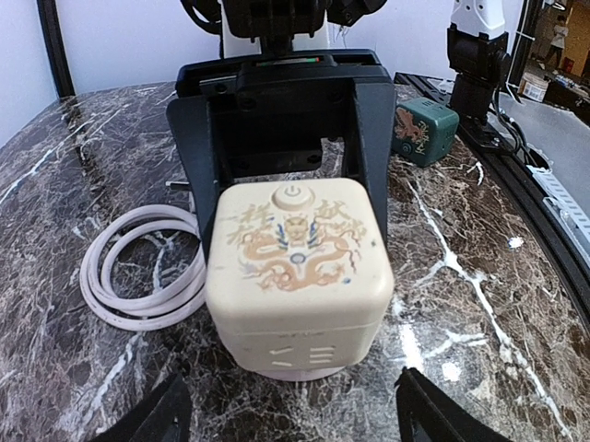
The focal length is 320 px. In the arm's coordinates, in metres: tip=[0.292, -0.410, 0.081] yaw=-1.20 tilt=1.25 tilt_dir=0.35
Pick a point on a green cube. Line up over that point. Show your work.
Green cube: at (427, 124)
Spot straight below the gripper: (289, 427)
Gap right in the picture ≈ 0.138 m
Gap up in the picture ≈ 0.244 m
Picture right, in the arm's axes = (cos(yaw), sin(yaw)) = (cos(-1.20), sin(-1.20)) = (0.362, -0.932)
Picture up, in the arm's axes = (-sin(yaw), cos(yaw)) = (0.932, 0.362)
Move = gap right * picture right + gap up * picture up = 0.138 * (0.362, -0.932) + 0.244 * (0.932, 0.362) = (0.277, -0.040) m
Goal = tip + move = (0.292, -0.410) + (0.277, -0.040) = (0.569, -0.450) m
Length of the move = sqrt(0.277^2 + (-0.040)^2) = 0.280 m
Already lined up (within 0.02 m)? 0.280 >= 0.02, so no
